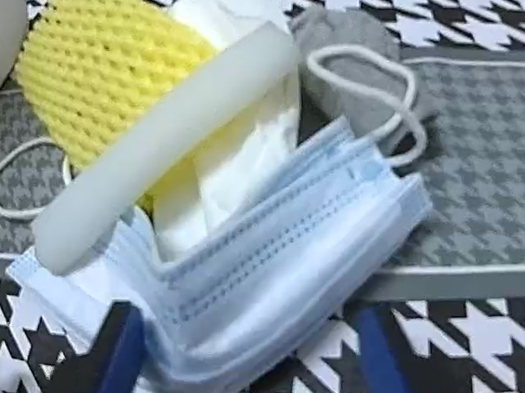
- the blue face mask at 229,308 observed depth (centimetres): 12
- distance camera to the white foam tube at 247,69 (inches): 6
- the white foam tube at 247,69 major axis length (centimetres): 11
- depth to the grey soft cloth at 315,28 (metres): 0.18
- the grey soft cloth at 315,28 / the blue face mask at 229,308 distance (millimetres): 115
